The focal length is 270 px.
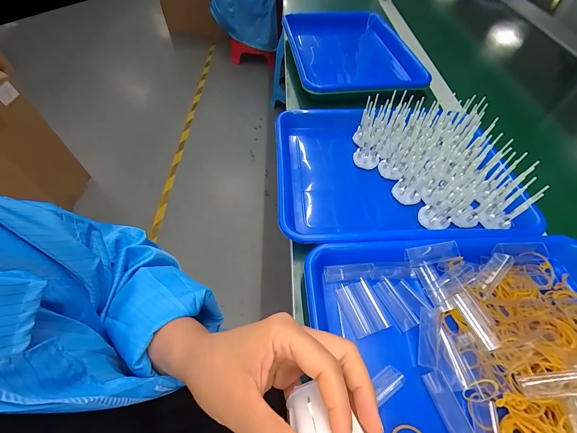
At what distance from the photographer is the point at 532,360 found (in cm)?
24.3

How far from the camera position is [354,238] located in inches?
12.03

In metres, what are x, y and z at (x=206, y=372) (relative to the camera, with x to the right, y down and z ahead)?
(-0.051, 0.098, 0.168)

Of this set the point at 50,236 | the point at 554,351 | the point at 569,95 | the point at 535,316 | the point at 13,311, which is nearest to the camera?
the point at 13,311

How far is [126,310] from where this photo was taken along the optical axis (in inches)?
9.60

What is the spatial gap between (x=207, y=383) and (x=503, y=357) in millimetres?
269

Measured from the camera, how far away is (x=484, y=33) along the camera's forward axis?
1.656m

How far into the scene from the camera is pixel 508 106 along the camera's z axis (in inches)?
53.01

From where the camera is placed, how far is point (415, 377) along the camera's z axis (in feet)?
0.826

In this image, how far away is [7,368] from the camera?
0.142 m

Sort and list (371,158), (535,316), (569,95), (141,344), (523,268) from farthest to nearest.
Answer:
(569,95) → (371,158) → (523,268) → (535,316) → (141,344)

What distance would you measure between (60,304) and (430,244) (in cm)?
34.7

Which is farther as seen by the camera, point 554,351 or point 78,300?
point 554,351

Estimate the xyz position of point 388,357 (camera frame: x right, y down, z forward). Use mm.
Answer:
(98, 138, 261)

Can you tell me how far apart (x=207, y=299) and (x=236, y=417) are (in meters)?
0.142

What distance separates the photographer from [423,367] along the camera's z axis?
252mm

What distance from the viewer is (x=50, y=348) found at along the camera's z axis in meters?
0.162

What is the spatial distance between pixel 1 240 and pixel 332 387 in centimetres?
22.8

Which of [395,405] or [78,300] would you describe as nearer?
[78,300]

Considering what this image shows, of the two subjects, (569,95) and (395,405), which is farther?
(569,95)

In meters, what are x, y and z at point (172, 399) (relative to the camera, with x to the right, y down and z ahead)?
(-0.115, 0.183, 0.265)

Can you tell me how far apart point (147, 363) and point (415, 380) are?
0.790 feet

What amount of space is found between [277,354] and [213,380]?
4.1 centimetres
